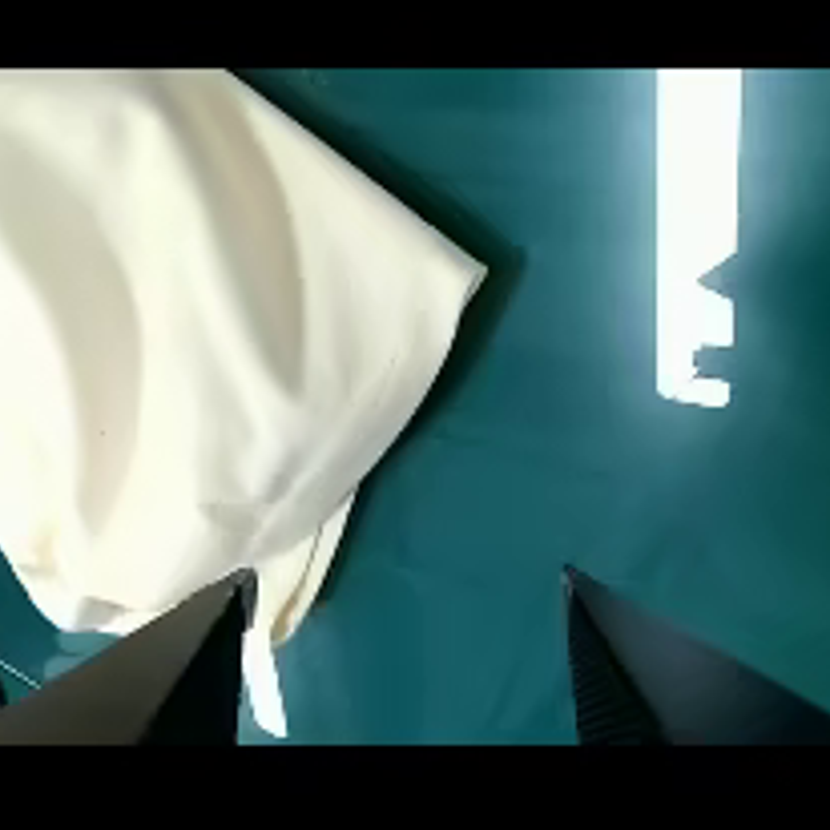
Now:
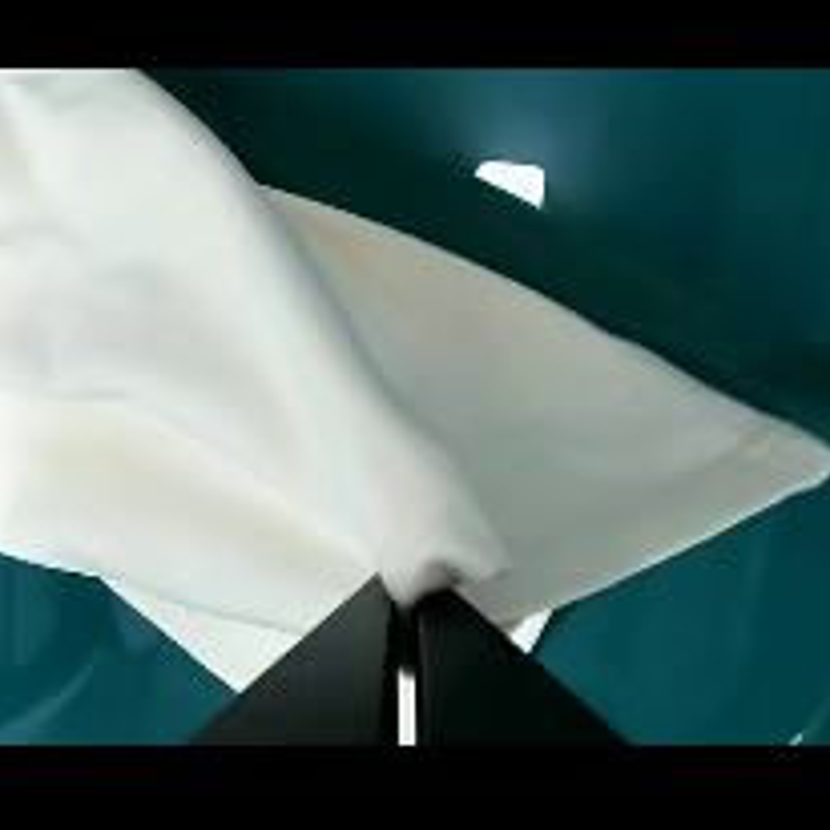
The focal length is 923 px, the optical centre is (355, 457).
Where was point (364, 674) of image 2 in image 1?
on the gripper
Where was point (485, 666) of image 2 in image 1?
on the gripper
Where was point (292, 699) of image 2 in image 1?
on the gripper
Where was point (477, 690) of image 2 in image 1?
on the gripper
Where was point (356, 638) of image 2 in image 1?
on the gripper
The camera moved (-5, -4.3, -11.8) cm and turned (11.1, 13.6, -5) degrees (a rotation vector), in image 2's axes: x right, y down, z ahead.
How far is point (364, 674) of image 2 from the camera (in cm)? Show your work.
Same point in image 1: it moves with the camera, so can't triangulate
Estimated depth ≈ 12.2 cm
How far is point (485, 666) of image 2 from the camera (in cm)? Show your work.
Same point in image 1: it moves with the camera, so can't triangulate
Estimated depth ≈ 12.5 cm
